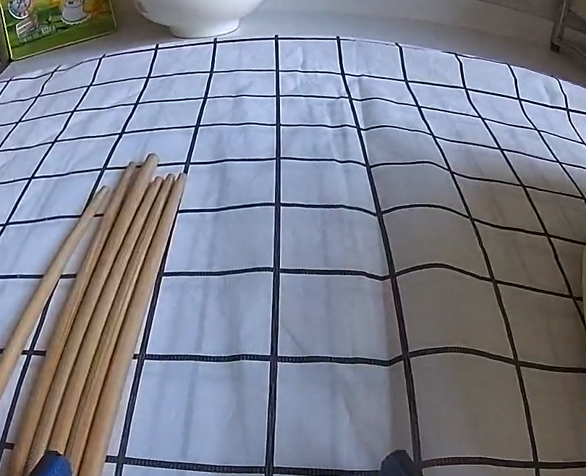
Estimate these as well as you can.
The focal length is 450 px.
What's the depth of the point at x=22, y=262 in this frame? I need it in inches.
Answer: 7.1
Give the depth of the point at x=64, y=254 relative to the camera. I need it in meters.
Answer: 0.181
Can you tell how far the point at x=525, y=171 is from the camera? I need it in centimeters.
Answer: 25.0
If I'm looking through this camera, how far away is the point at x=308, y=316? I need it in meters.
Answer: 0.161
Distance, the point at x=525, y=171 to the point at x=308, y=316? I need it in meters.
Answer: 0.182
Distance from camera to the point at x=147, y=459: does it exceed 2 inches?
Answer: yes
